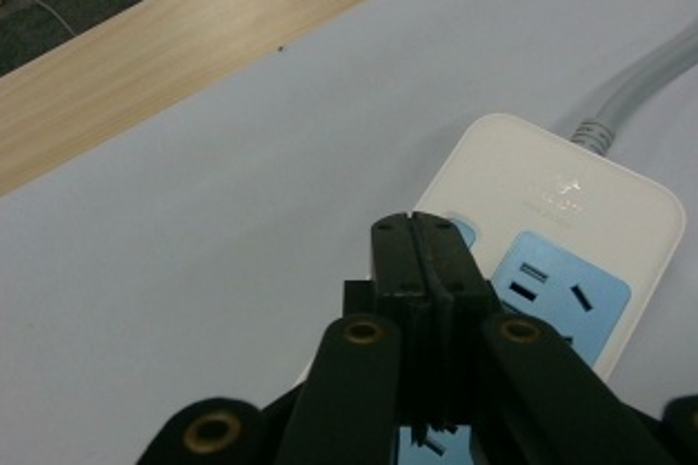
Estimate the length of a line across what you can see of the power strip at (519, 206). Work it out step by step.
Physical size ≈ 6.9 cm
Edges: (449, 160), (649, 293)
Apparent size = √((649 − 449)² + (293 − 160)²) = 240 px
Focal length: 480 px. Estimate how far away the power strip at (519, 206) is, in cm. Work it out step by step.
Depth = focal length × physical size / apparent size = 480 × 6.9 / 240 = 13.8 cm
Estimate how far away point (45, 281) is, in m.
0.197
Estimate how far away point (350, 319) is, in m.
0.076
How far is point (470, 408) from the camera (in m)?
0.080
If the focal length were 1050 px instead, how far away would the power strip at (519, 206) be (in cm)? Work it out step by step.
Depth = focal length × physical size / apparent size = 1050 × 6.9 / 240 = 30.2 cm
